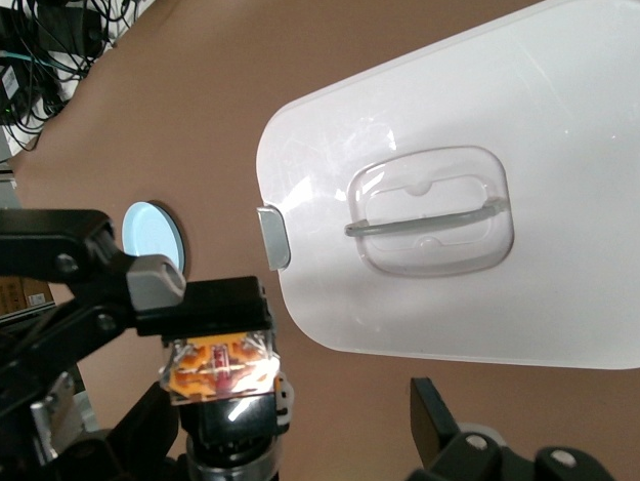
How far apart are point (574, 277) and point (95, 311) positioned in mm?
276

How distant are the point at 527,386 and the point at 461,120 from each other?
0.268 metres

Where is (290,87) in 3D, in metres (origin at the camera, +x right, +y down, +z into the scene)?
(-0.040, -0.205, 0.531)

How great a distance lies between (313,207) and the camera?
1.177 ft

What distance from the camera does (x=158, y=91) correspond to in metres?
0.682

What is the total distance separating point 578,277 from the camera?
25.3cm

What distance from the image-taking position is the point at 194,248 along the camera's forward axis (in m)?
0.718

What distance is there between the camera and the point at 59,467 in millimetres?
98

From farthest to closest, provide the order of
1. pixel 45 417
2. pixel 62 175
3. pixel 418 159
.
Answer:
pixel 62 175 > pixel 418 159 > pixel 45 417

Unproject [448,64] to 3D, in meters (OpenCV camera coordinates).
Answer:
(0.088, -0.122, 0.272)

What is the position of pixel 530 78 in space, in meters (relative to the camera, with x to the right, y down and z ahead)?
(0.132, -0.101, 0.246)

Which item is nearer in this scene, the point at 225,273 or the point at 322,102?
the point at 322,102

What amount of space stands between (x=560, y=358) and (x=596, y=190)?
0.378 feet

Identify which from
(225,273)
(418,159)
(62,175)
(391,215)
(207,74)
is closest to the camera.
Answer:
(418,159)

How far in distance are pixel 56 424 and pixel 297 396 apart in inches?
18.35

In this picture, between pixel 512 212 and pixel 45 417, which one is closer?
pixel 45 417

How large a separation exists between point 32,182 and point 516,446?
1226 millimetres

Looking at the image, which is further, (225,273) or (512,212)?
(225,273)

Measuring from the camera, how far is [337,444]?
0.607 metres

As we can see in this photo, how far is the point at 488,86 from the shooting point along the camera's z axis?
26.0cm

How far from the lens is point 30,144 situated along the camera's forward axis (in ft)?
3.322

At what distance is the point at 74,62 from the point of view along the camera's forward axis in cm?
80.7

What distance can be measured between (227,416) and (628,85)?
26.9cm
